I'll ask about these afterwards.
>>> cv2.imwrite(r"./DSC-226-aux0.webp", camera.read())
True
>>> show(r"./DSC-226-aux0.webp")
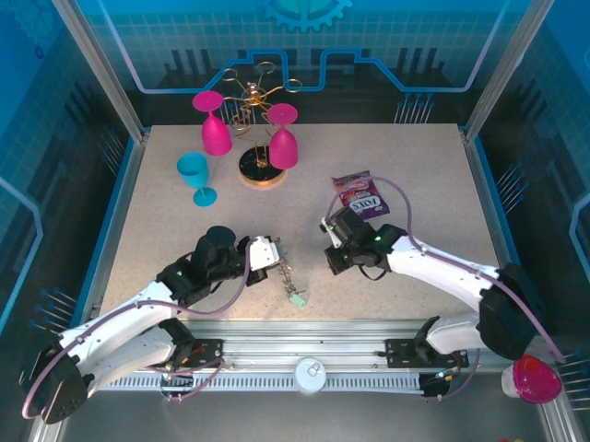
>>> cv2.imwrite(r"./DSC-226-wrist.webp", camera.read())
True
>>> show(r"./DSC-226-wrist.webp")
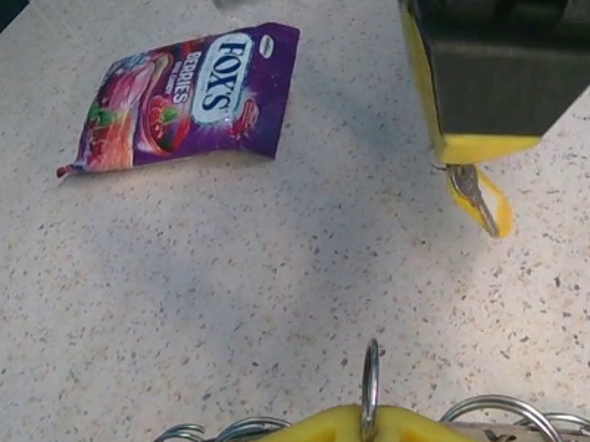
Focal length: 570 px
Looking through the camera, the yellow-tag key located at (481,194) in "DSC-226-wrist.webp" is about 0.227 metres away.
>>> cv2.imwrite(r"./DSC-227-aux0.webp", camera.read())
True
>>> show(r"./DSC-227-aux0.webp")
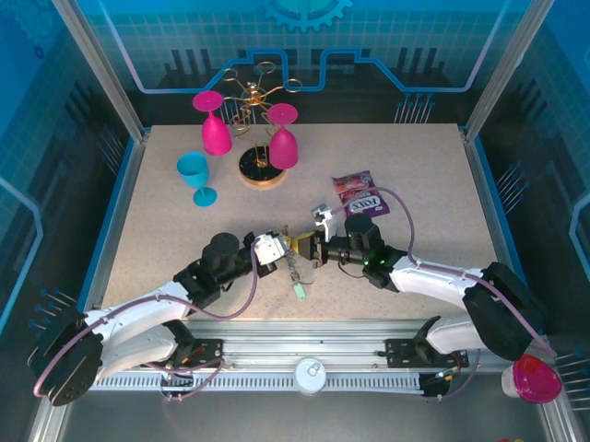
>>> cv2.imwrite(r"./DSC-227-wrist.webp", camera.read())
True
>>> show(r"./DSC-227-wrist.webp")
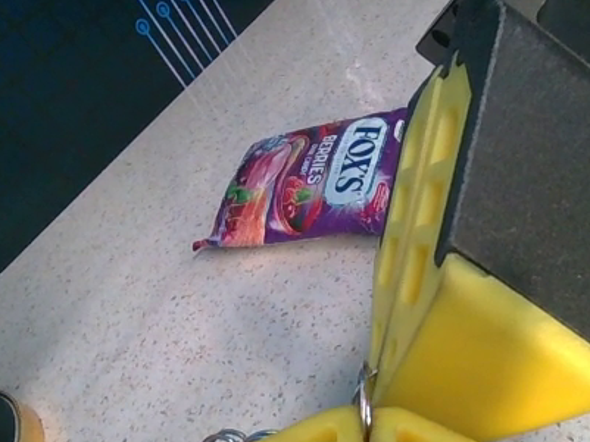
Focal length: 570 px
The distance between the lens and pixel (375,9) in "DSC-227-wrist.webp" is 0.644 metres.
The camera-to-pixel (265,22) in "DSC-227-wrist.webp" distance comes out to 0.771 metres.
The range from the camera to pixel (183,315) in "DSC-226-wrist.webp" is 0.336 metres.
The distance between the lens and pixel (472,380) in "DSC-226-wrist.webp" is 0.251 metres.
